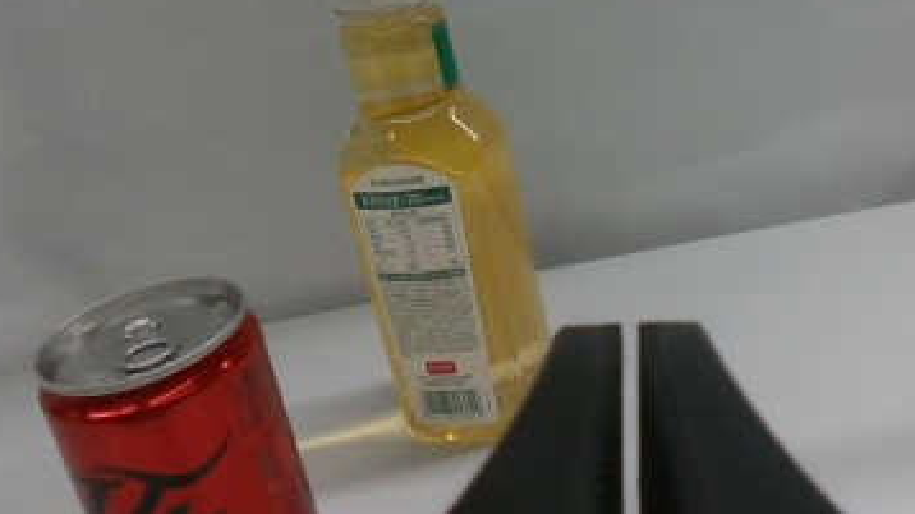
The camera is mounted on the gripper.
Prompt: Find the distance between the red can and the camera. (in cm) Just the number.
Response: 30.7

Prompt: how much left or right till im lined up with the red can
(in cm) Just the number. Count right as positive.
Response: -12.0

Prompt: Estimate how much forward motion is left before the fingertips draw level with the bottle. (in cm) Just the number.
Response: 29.5

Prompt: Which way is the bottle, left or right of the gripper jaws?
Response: left

